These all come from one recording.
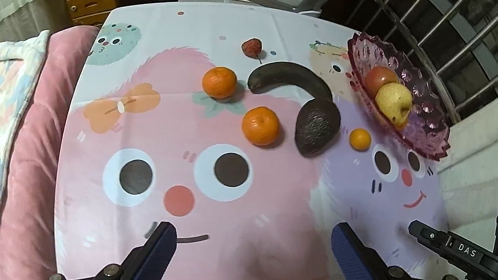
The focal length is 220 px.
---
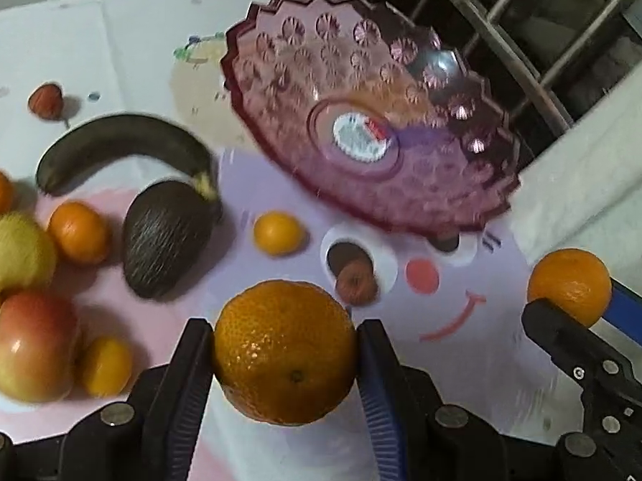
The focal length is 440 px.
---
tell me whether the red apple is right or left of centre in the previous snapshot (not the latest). Right.
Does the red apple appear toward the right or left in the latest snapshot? Left.
